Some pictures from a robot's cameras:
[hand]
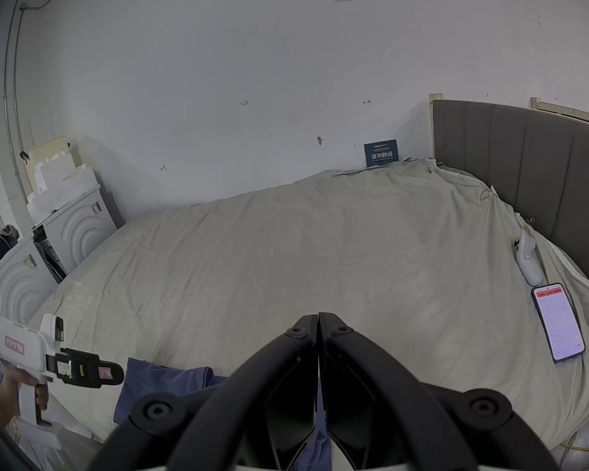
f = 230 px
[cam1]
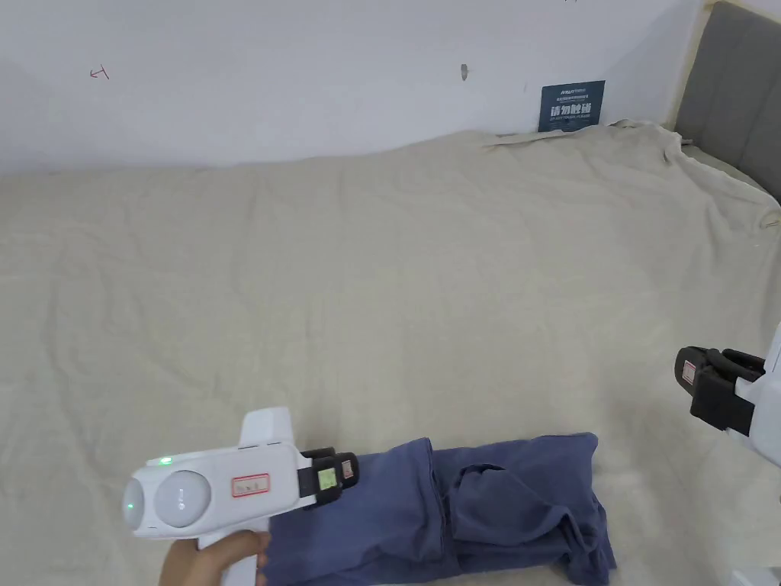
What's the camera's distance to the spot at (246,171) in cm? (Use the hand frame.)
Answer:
121.7
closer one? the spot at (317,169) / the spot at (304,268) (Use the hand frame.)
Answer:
spot at (304,268)
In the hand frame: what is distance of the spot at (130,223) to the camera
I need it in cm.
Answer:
130.2
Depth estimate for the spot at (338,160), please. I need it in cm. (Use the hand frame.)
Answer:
113.3
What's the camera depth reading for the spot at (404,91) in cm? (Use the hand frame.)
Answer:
89.5
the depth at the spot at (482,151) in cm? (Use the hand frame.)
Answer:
53.1
